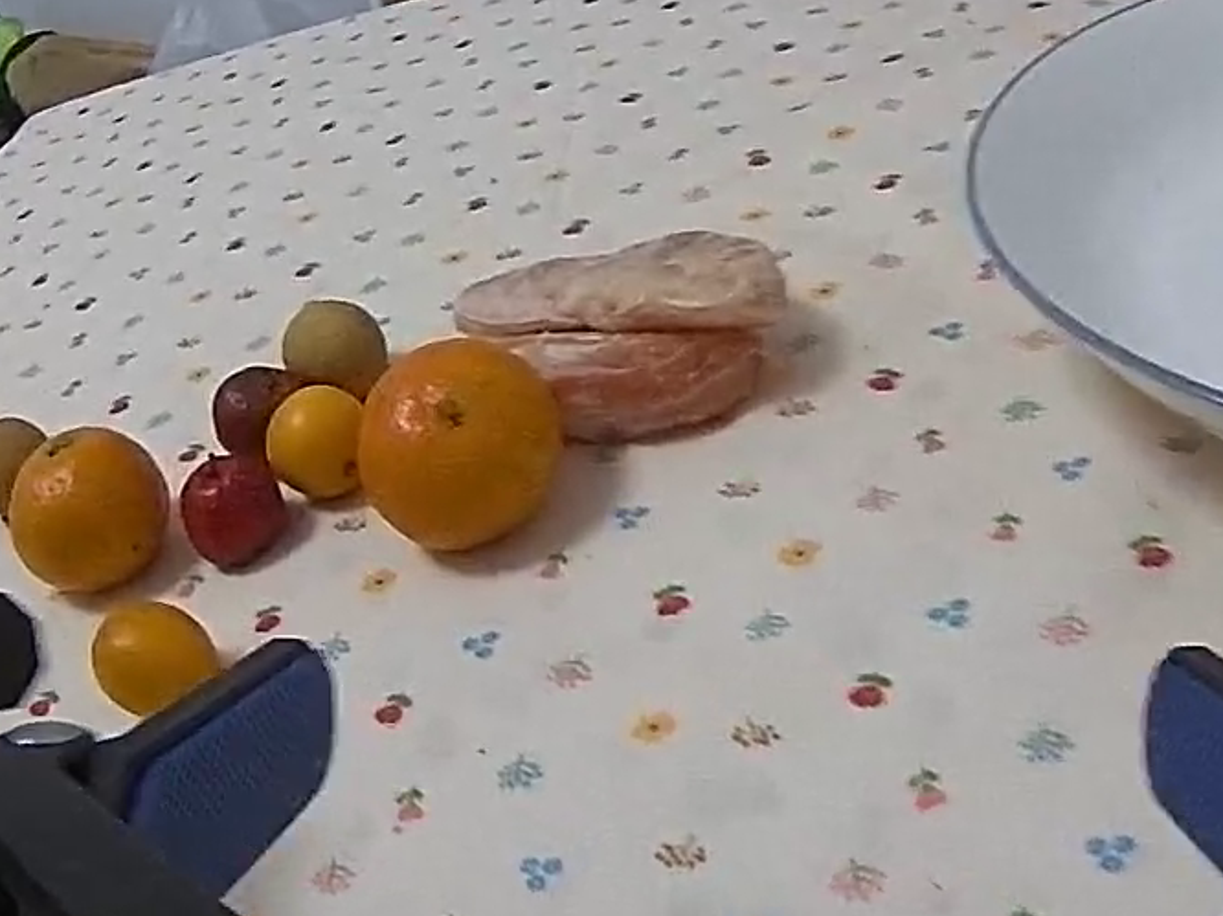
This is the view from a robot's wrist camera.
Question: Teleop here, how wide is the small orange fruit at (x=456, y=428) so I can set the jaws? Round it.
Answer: 4cm.

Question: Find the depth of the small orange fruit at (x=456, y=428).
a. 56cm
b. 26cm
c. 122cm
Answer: b

